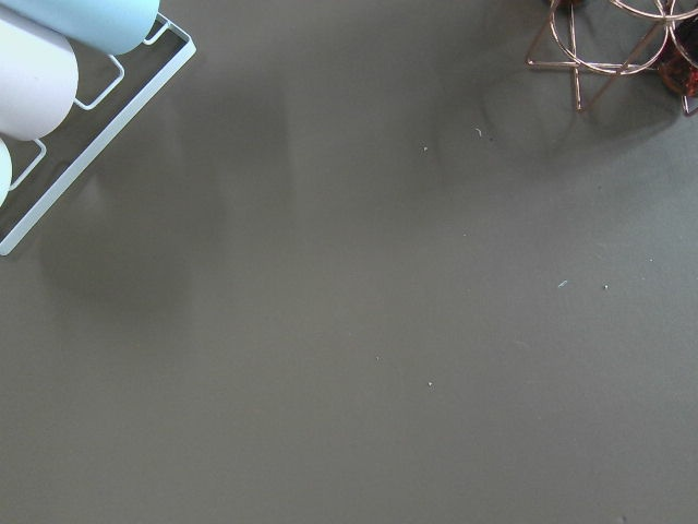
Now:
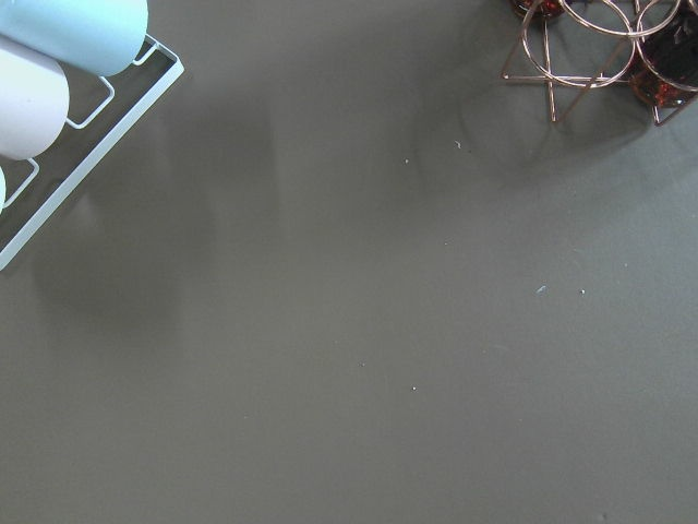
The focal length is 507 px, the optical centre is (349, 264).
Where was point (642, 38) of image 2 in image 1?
[674, 25]
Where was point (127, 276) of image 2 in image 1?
[135, 263]
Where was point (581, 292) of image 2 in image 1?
[604, 287]
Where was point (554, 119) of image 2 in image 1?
[579, 107]
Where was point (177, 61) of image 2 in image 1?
[189, 41]
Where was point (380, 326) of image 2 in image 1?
[395, 319]
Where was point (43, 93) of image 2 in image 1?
[51, 70]
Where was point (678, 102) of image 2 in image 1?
out of view
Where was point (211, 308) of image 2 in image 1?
[221, 297]
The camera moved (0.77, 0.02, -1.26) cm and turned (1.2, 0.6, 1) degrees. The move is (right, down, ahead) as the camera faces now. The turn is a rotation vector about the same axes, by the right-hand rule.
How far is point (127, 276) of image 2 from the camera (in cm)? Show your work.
Match in image 1: (135, 263)
Lens distortion: small
Corrected for the turn = (135, 263) rotated by (-1.2, -0.6, -1) degrees = (129, 277)
Disparity in x = 129 - 127 = 2 px, too small to triangulate
Estimated depth ≈ 39.8 cm
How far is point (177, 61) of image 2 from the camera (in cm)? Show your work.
Match in image 1: (189, 41)
Lens distortion: small
Corrected for the turn = (189, 41) rotated by (-1.2, -0.6, -1) degrees = (181, 56)
Disparity in y = 56 - 61 = -5 px, too small to triangulate
Estimated depth ≈ 42.8 cm
